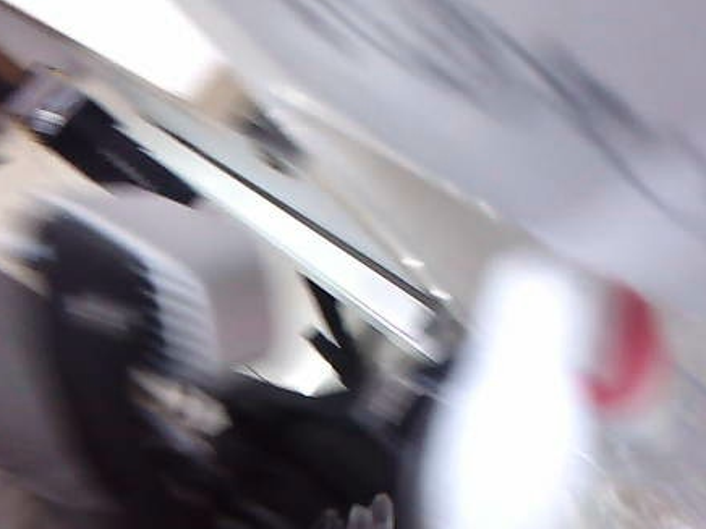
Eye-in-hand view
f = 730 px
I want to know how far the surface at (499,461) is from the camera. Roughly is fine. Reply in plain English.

Depth: 10 centimetres.

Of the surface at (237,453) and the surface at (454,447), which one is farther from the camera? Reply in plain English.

Farther: the surface at (237,453)

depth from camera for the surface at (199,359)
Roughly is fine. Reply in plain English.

The camera is 14 centimetres from the surface at (199,359).

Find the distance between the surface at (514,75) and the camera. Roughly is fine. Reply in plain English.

I'd say 7 centimetres.

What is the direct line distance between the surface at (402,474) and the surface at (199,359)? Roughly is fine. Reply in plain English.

I get 7 centimetres.

